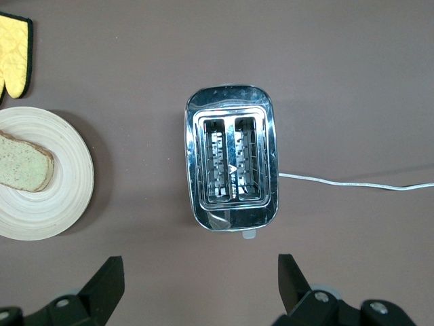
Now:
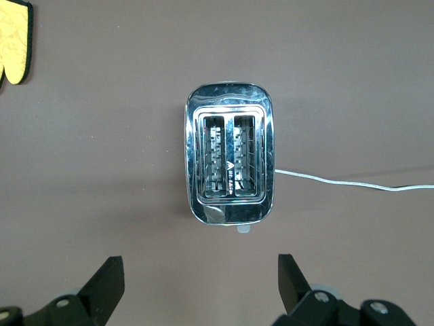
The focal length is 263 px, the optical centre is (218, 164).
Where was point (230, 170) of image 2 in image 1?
[232, 173]
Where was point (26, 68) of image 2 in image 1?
[26, 82]
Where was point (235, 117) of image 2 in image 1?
[236, 120]
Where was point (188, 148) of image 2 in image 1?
[189, 153]
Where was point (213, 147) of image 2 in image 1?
[214, 152]
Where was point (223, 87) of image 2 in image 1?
[222, 90]
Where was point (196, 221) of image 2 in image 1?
[200, 229]
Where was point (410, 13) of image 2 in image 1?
[407, 11]
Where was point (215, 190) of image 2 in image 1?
[219, 195]
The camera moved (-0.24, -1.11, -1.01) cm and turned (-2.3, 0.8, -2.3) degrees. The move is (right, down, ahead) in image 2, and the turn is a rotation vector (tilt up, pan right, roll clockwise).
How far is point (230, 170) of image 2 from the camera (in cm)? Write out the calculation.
In image 1: (232, 173)
Lens distortion: small
With the camera's turn undone = (232, 173) rotated by (2.3, -0.8, 2.3) degrees = (228, 163)
Shift in y = 163 − 170 = -7 px, too small to triangulate
Depth ≈ 45.4 cm
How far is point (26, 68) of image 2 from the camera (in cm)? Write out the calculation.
In image 1: (26, 82)
Lens distortion: small
With the camera's turn undone = (26, 82) rotated by (2.3, -0.8, 2.3) degrees = (21, 61)
Shift in y = 61 − 68 = -7 px, too small to triangulate
Depth ≈ 59.1 cm
